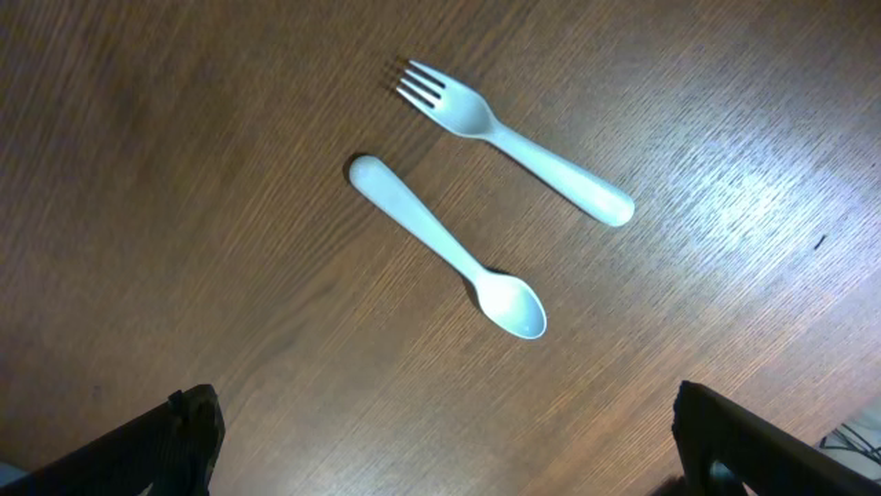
**Question:** In a straight line, how far is the pale fork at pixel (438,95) from the fingertips? Give it in inches.
**Answer:** Approx. 7.7 in.

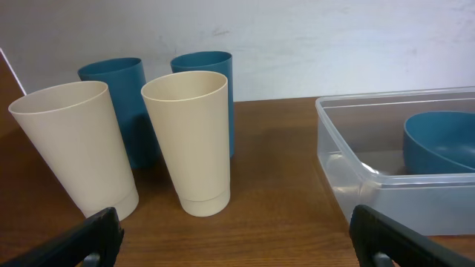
**Question:** In a straight line, how far is the blue cup at pixel (119,71) from the fingertips? Give it in inches.
**Answer:** Approx. 11.9 in.

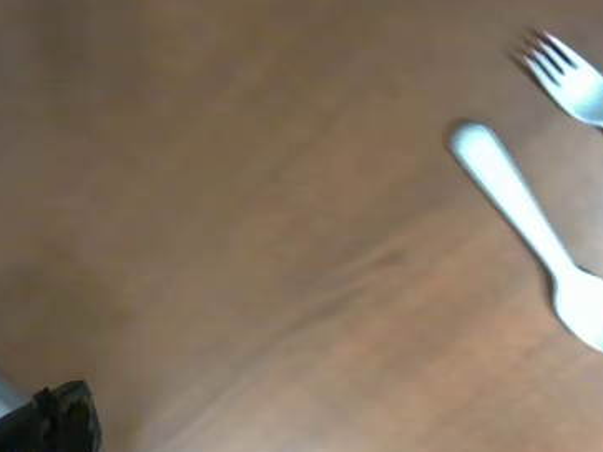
**Question:** In a straight line, how far is the pale fork at pixel (582,90) from the fingertips? Give it in inches.
**Answer:** Approx. 10.0 in.

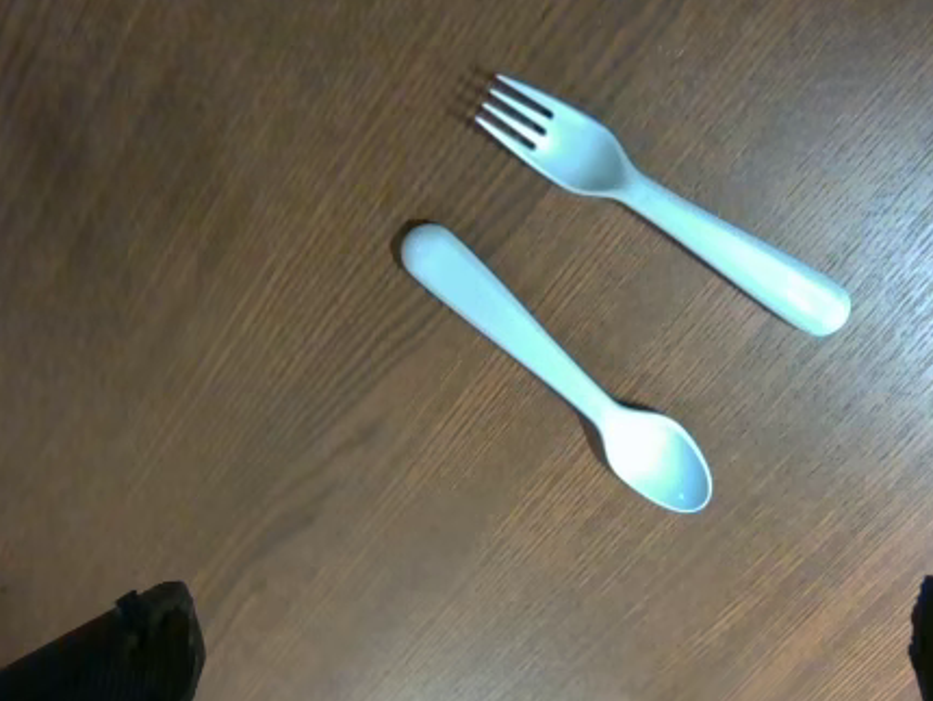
**Question:** In a straight line, how far is the pale fork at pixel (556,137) from the fingertips? Give it in inches.
**Answer:** Approx. 7.6 in.

